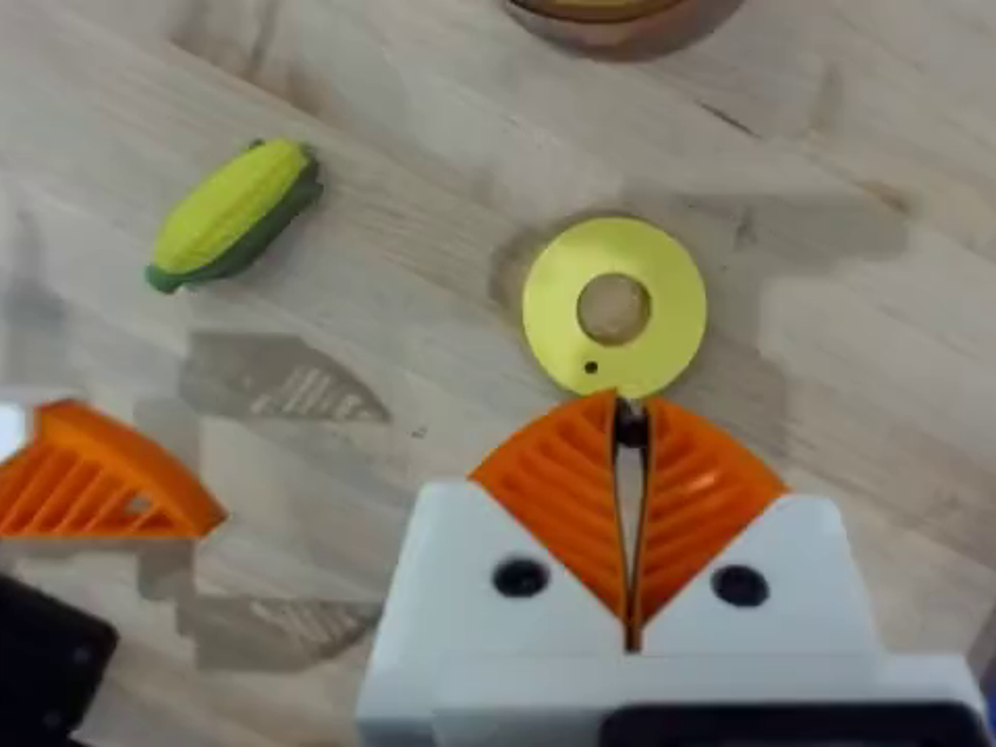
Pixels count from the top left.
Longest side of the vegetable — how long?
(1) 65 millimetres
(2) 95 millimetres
(2)

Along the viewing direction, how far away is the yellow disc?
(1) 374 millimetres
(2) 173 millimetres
(1)

